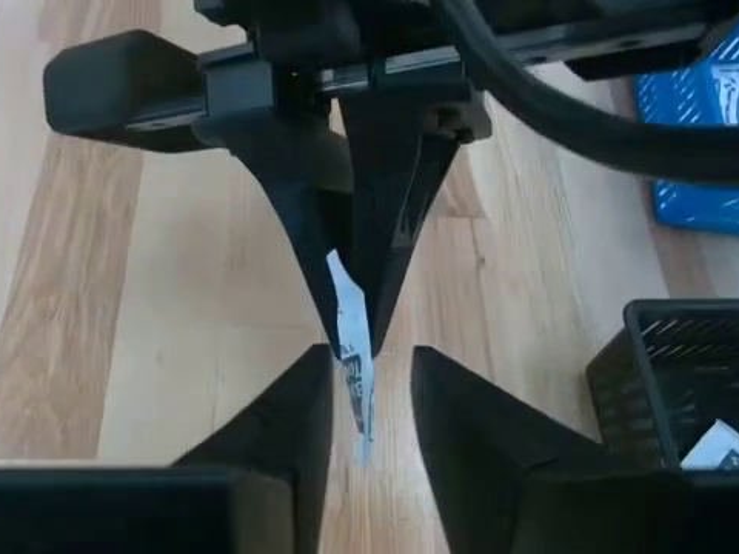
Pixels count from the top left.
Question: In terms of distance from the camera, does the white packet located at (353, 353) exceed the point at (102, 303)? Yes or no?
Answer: no

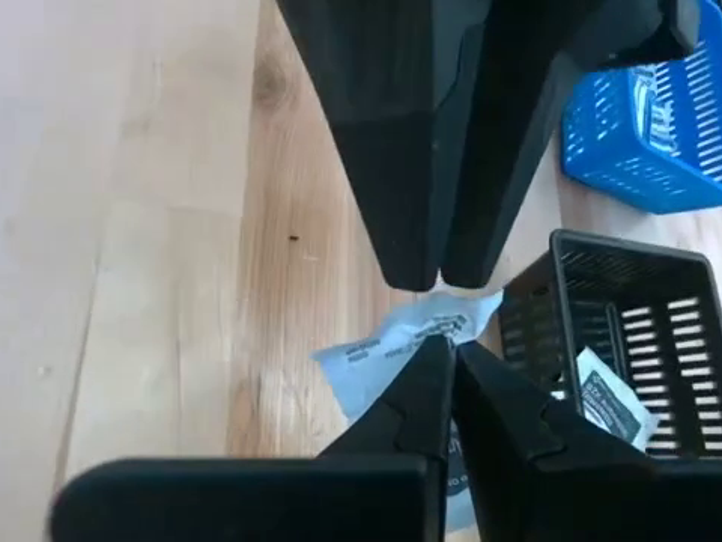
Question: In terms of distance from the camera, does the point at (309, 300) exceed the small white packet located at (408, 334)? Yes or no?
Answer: yes

